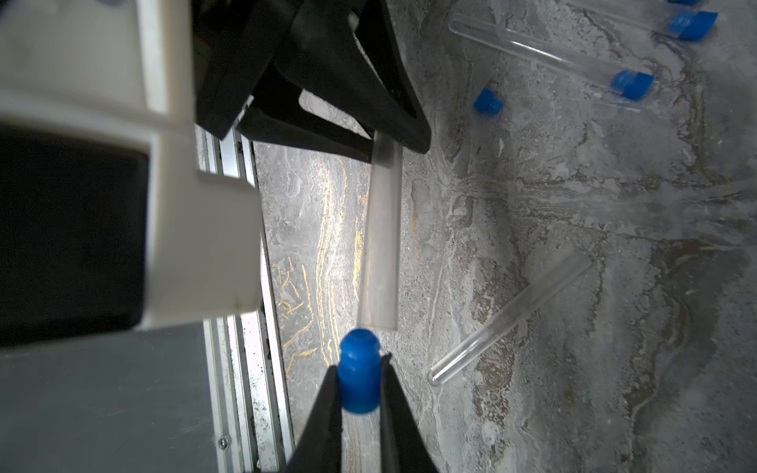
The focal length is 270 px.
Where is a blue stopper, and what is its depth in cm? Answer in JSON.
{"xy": [360, 380], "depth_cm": 8.4}
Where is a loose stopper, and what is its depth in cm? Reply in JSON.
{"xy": [487, 100], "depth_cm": 21.8}
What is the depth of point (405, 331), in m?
0.233
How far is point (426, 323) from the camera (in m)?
0.229
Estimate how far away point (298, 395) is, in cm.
25.4
